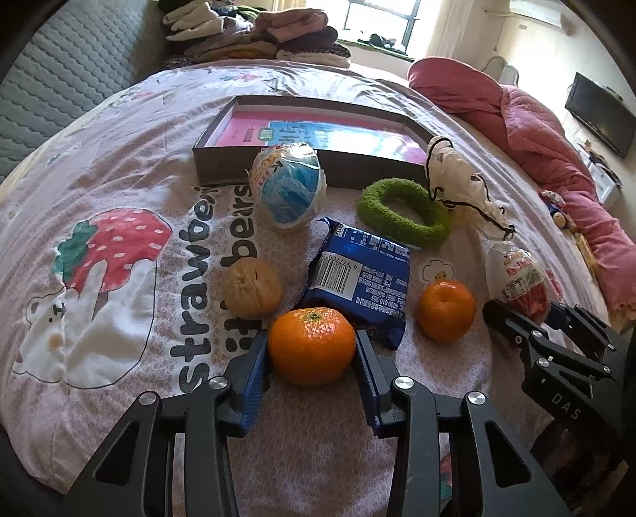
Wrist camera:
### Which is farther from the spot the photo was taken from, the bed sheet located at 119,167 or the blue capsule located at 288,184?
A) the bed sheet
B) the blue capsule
A)

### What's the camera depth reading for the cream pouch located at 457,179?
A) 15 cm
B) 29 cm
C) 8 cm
A)

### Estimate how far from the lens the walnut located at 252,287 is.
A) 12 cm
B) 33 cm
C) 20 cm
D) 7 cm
A)

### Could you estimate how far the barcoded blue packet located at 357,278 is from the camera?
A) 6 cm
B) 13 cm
B)

